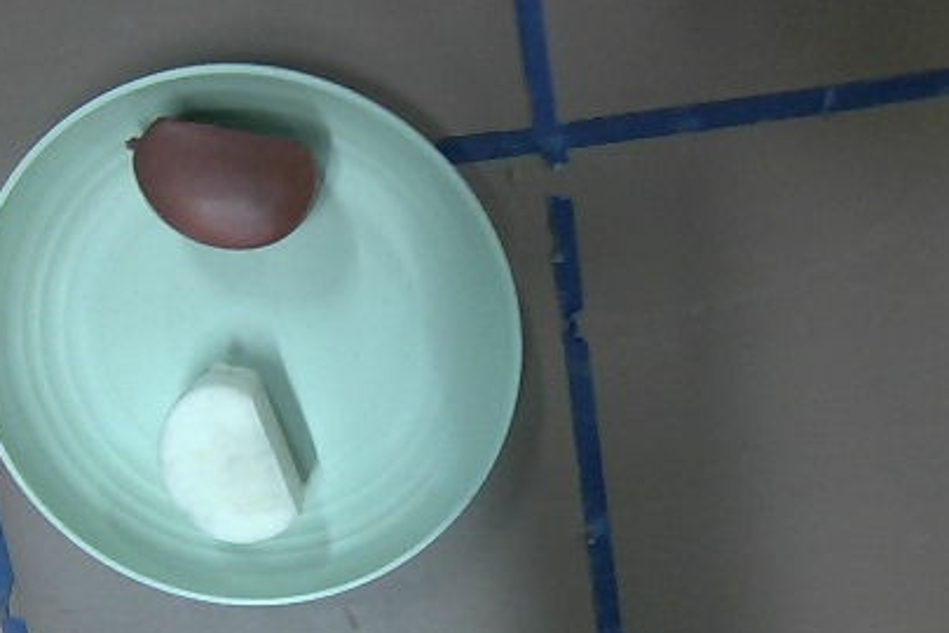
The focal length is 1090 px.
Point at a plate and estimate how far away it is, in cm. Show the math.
Position in the image: (378, 327)
Opposite edges: (243, 66), (243, 603)
Size in pixels = 603 - 66 = 537 px
Physical size ~ 19.5 cm
Distance = focal length * physical size / size in pixels = 1090 * 19.5 / 537 = 39.6 cm
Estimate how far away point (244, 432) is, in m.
0.384
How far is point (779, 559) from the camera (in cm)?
44.7
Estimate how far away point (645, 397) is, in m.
0.430
